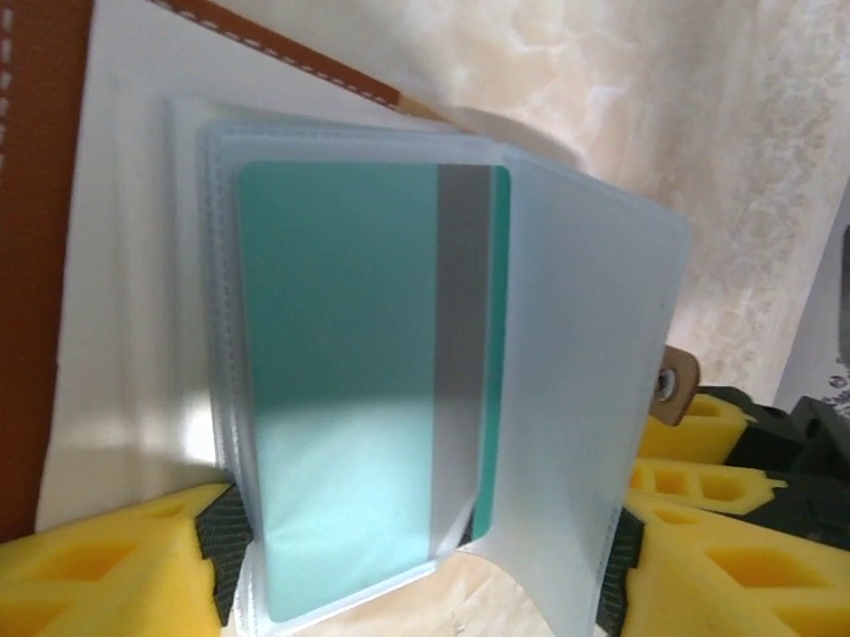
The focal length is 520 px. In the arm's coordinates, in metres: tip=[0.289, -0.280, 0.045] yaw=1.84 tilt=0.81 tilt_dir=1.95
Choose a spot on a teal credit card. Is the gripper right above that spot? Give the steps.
Teal credit card: pixel (345, 385)
Going straight down, the gripper lands at: (360, 473)
Offset right in the image ~ -0.002 m
Offset up in the image ~ 0.020 m
Image right, in the arm's axes = (cos(yaw), sin(yaw)) = (cos(1.84), sin(1.84)) = (-0.266, 0.964)
Image up, in the arm's axes = (-sin(yaw), cos(yaw)) = (-0.964, -0.266)
Move = offset right * image right + offset up * image up = -0.002 * (-0.266, 0.964) + 0.020 * (-0.964, -0.266) = (-0.019, -0.007) m
Target = tip + move = (0.289, -0.280) + (-0.019, -0.007) = (0.270, -0.287) m
Length of the move = sqrt((-0.019)**2 + (-0.007)**2) = 0.02025 m
Lined up (within 0.02 m)? 0.02025 >= 0.02, so no
